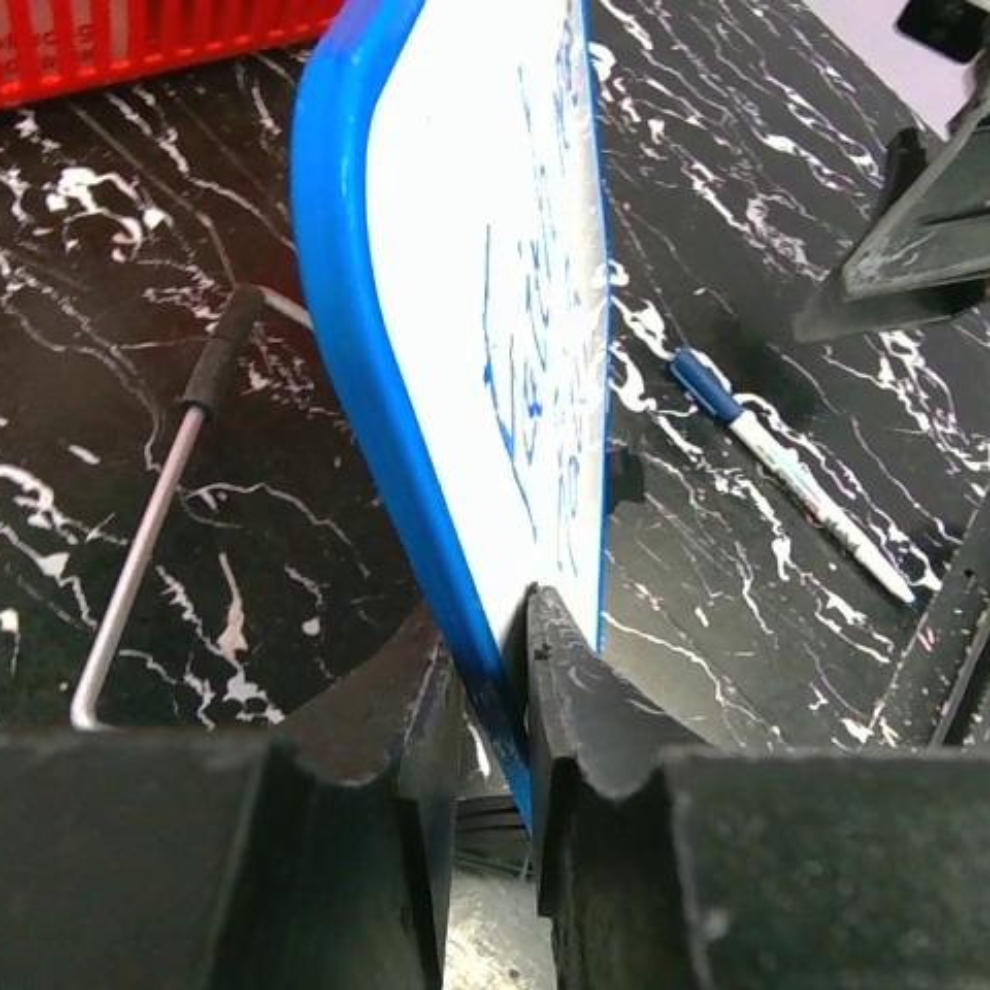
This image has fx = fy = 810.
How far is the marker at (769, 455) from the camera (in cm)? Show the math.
True span ≈ 15.8 cm
Edges: (679, 354), (895, 595)
Apparent span = √((895 - 679)² + (595 - 354)²) = 324 px
Distance = focal length · true span / apparent span = 810 · 15.8 / 324 = 39.5 cm
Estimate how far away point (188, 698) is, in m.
0.249
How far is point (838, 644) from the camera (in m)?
0.366
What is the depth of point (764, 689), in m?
0.338
